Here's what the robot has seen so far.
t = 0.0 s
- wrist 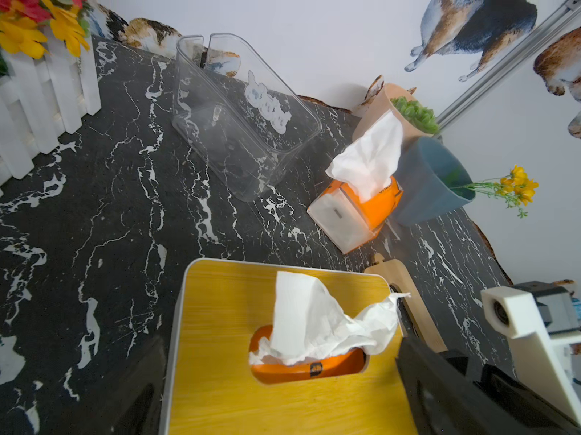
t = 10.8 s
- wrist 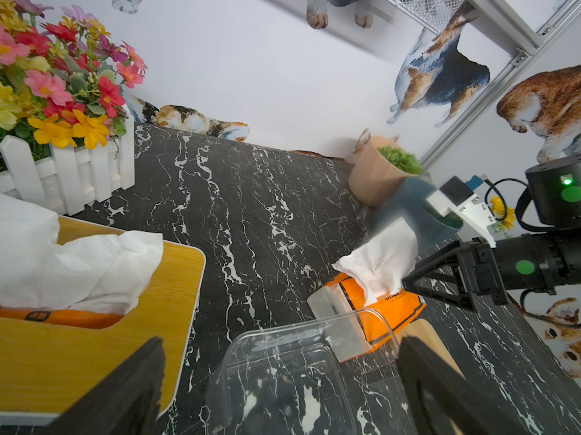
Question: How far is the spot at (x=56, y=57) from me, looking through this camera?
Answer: About 20.6 cm.

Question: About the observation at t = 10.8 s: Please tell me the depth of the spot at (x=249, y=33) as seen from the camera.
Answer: About 43.8 cm.

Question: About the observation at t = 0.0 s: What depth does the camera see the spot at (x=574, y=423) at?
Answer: About 17.8 cm.

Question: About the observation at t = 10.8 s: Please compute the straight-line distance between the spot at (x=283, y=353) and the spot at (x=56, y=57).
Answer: About 36.7 cm.

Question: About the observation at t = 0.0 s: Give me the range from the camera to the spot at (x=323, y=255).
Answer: About 37.0 cm.

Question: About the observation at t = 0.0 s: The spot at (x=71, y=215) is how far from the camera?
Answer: About 23.9 cm.

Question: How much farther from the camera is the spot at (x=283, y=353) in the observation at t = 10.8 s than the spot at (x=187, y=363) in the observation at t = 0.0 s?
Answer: 15.5 cm.

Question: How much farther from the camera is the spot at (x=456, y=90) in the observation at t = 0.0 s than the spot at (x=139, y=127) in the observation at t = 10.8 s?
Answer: 25.0 cm.

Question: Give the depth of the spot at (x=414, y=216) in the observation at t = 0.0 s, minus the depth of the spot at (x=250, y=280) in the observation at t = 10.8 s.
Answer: 11.3 cm.

